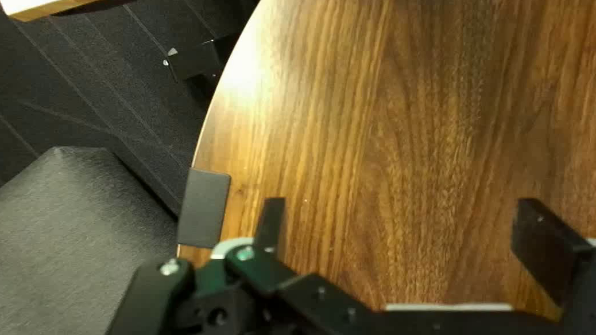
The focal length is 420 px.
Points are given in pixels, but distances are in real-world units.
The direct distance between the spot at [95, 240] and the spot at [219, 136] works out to 72.0 cm.
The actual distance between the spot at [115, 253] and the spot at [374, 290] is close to 73.0 cm.
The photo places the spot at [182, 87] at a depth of 121.1 cm.
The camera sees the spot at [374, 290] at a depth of 29.1 cm.
